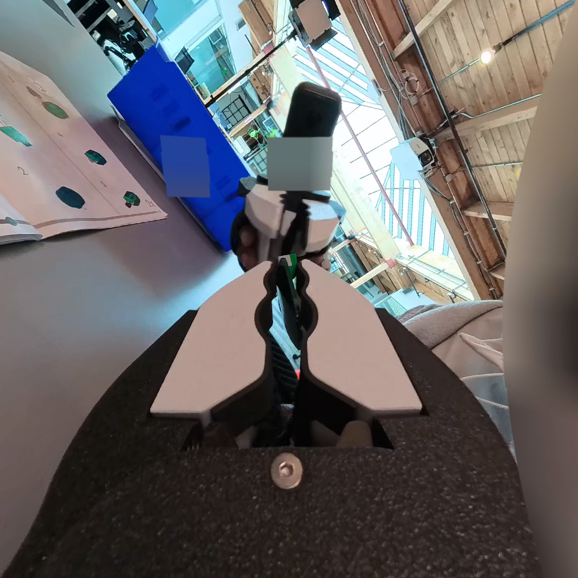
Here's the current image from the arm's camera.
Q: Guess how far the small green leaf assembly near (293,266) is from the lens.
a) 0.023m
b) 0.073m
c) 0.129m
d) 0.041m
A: c
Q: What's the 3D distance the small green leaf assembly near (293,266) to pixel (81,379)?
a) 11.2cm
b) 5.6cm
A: a
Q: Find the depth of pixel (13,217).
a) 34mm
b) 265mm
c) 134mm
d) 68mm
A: c
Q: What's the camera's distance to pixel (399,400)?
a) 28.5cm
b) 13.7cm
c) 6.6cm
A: c
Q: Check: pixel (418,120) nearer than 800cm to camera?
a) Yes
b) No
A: a
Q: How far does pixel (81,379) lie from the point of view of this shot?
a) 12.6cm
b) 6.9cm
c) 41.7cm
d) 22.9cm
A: a
